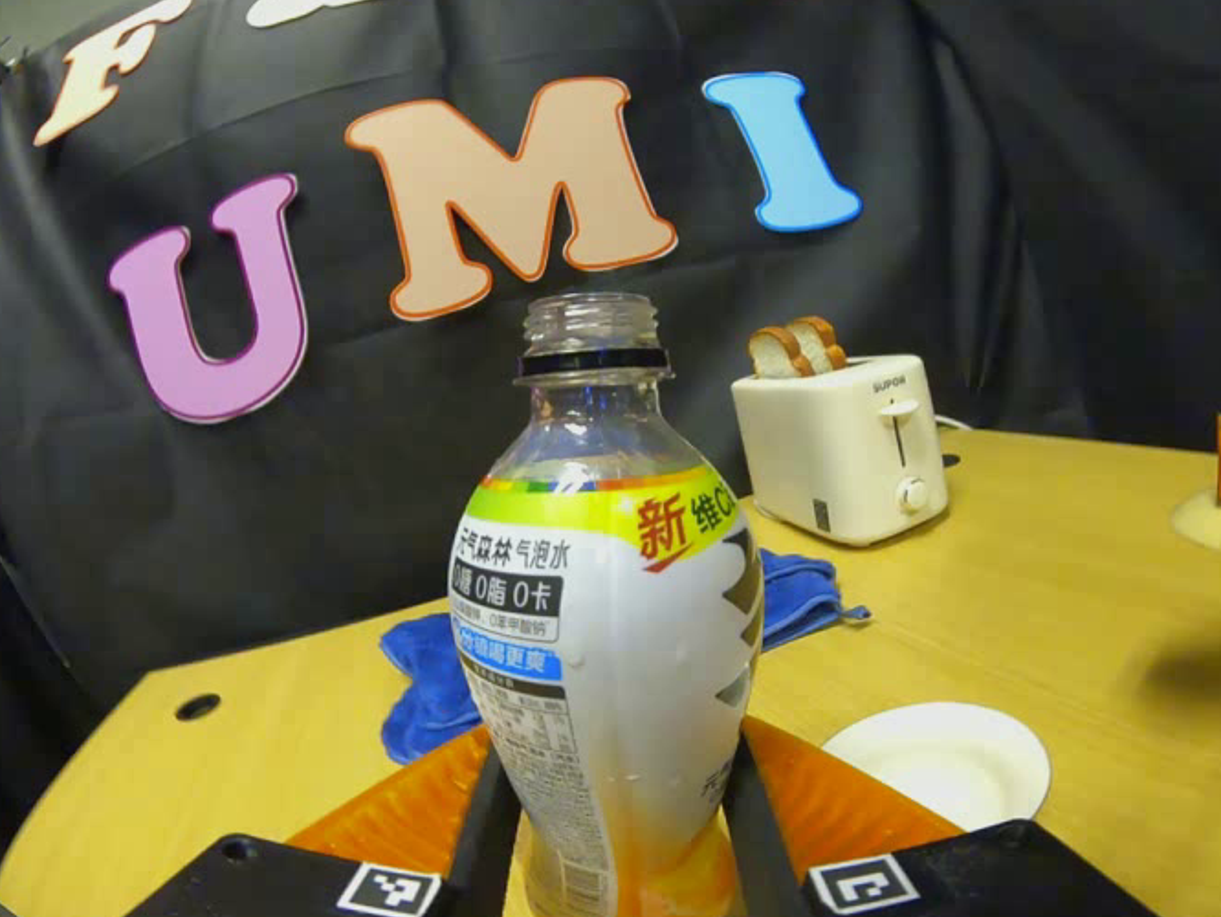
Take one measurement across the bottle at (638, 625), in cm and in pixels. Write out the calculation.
True size ≈ 5.3 cm
Edges: (451, 611), (760, 635)
Size in pixels = √((760 - 451)² + (635 - 611)²) = 310 px
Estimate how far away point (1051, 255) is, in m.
0.71
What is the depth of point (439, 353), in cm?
63.4
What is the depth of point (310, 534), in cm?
60.9
